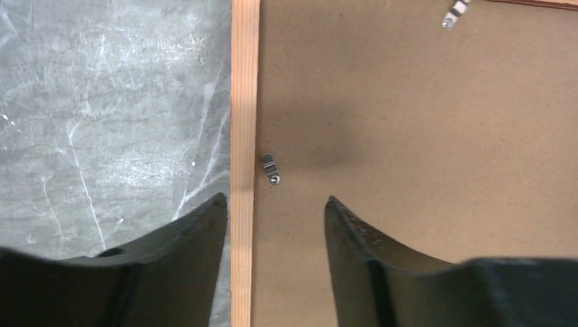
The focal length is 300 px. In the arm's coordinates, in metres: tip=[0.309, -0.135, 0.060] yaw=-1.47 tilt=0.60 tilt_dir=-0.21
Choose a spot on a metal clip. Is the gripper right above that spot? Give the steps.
Metal clip: at (270, 165)
Where the gripper would land: (266, 174)
Error right in the image: about 0.003 m
Error up in the image: about 0.007 m
Image right, in the arm's axes = (cos(yaw), sin(yaw)) = (cos(-1.47), sin(-1.47)) = (0.101, -0.995)
Image up, in the arm's axes = (-sin(yaw), cos(yaw)) = (0.995, 0.101)
Move = error right * image right + error up * image up = 0.003 * (0.101, -0.995) + 0.007 * (0.995, 0.101) = (0.007, -0.002) m
Goal = tip + move = (0.309, -0.135) + (0.007, -0.002) = (0.316, -0.137) m
Distance to move = sqrt(0.007^2 + (-0.002)^2) = 0.007 m
Lined up (within 0.02 m)? 0.007 < 0.02, so yes
